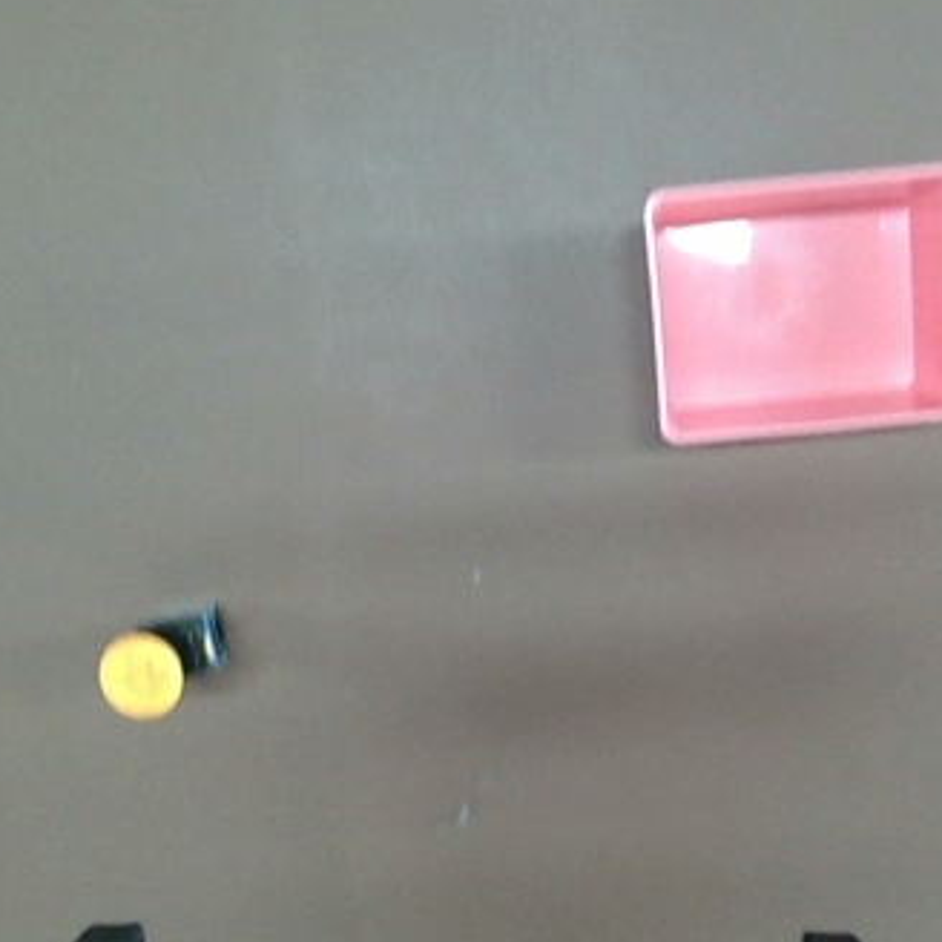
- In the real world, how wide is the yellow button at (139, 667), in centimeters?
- 3.7 centimeters
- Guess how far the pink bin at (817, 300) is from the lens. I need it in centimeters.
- 55.2 centimeters
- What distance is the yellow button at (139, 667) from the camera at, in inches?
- 20.1 inches
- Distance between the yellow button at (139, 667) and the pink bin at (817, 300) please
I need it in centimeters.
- 37.0 centimeters
